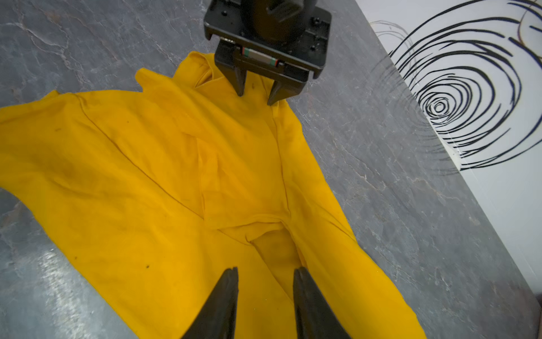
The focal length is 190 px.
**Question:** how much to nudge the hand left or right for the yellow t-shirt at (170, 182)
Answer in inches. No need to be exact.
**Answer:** 4 to the left

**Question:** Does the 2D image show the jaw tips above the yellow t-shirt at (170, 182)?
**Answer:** no

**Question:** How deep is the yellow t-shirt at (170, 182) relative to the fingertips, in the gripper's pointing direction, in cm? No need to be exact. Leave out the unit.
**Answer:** 9

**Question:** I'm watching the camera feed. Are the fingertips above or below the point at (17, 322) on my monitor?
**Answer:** above

